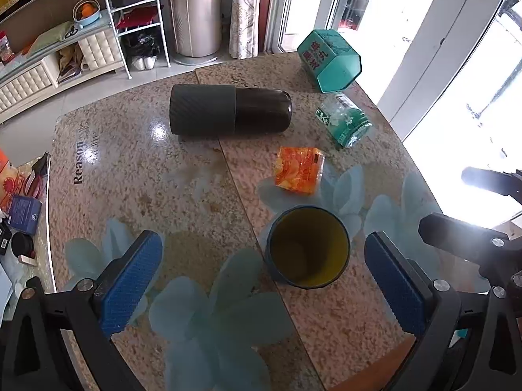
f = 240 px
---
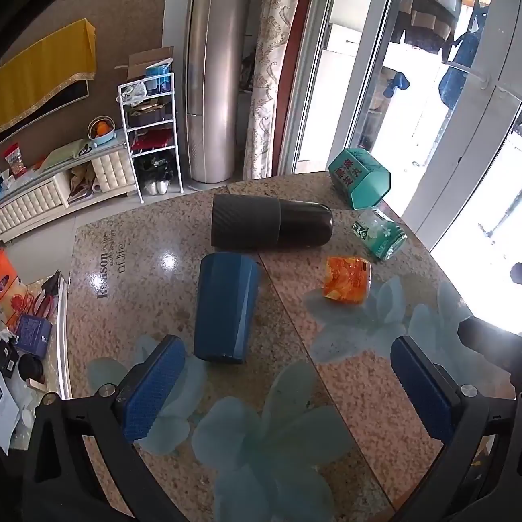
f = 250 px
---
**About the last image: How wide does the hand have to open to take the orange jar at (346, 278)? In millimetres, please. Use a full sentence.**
A gripper closing on the orange jar at (346, 278) needs an opening of about 56 mm.

